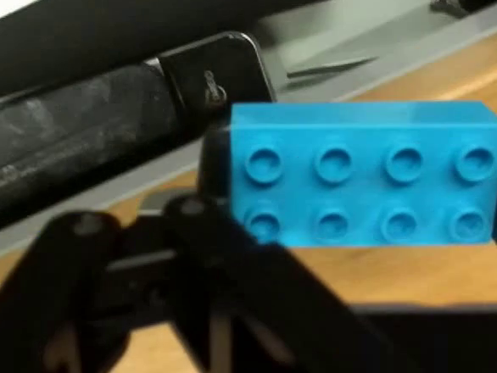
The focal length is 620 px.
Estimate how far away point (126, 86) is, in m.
0.36
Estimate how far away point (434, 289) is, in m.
0.24
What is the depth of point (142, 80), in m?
0.36
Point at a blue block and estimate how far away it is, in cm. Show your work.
Pixel: (355, 174)
Edges: (367, 103), (369, 246)
Span in pixels = sqrt((369 - 367)^2 + (246 - 103)^2) = 143 px
Real span ≈ 3.5 cm
Depth = focal length * real span / span in pixels = 620 * 3.5 / 143 = 15.2 cm
